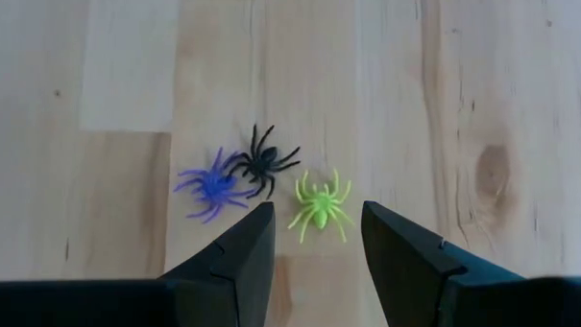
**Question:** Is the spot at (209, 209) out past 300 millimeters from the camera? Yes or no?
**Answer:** No

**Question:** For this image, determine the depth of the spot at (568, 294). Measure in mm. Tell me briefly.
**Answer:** The range from the camera to the spot at (568, 294) is 35 millimeters.

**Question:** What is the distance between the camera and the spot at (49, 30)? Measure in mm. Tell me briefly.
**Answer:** Relative to the camera, the spot at (49, 30) sits at a depth of 152 millimeters.

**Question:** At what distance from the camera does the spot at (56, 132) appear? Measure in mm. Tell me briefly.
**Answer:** The distance from the camera to the spot at (56, 132) is 147 millimeters.

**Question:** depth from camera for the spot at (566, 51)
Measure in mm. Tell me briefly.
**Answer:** The spot at (566, 51) appears at a camera distance of 159 millimeters.

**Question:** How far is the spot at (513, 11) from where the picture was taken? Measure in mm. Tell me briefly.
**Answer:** In camera coordinates, the spot at (513, 11) has a depth of 160 millimeters.

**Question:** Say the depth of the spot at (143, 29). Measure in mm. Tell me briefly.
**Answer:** The range from the camera to the spot at (143, 29) is 154 millimeters.

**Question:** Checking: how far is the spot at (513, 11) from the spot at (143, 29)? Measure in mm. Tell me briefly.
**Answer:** The spot at (143, 29) lies at a distance from the spot at (513, 11) of about 190 millimeters.

